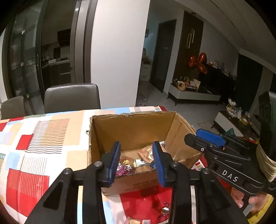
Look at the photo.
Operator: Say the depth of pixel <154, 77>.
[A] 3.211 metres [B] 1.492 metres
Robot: [A]
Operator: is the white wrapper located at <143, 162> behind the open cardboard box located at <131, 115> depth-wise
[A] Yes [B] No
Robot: [A]
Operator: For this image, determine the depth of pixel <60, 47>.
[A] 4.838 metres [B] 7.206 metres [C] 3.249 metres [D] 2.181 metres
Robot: [D]
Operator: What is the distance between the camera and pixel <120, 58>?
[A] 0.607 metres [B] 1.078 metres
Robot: [B]
